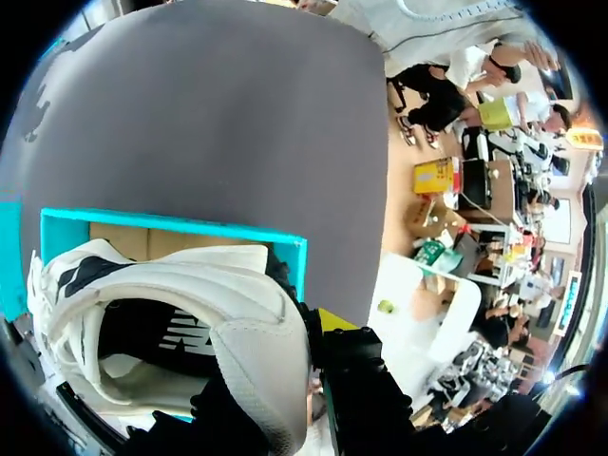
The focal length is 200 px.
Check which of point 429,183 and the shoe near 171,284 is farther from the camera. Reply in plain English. Between point 429,183 and the shoe near 171,284, the object deeper in the scene is point 429,183.
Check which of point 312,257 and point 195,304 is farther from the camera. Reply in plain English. Between point 312,257 and point 195,304, the object deeper in the scene is point 312,257.
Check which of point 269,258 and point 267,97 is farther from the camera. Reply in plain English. Between point 269,258 and point 267,97, the object deeper in the scene is point 267,97.
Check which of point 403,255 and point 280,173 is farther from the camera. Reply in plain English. Between point 403,255 and point 280,173, the object deeper in the scene is point 403,255.
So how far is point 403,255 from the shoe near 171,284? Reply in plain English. The direct distance between point 403,255 and the shoe near 171,284 works out to 162.7 centimetres.
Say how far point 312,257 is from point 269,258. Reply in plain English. Point 269,258 lies at a distance from point 312,257 of about 24.0 centimetres.
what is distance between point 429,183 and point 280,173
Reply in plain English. Straight-line distance, point 429,183 to point 280,173: 144.3 centimetres.
